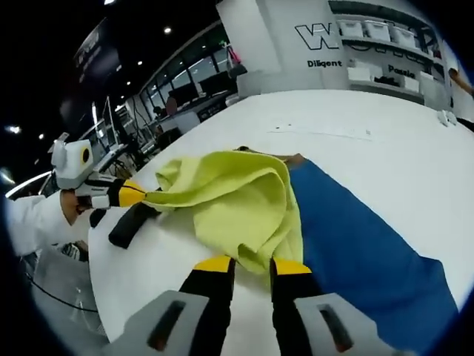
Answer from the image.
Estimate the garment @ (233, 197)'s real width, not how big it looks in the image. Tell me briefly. The estimated width of the garment @ (233, 197) is 0.107 metres.
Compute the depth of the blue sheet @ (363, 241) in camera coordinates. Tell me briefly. The blue sheet @ (363, 241) has a depth from the camera of 0.118 metres.
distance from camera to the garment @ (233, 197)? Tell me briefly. Looking through the camera, the garment @ (233, 197) is about 0.148 metres away.
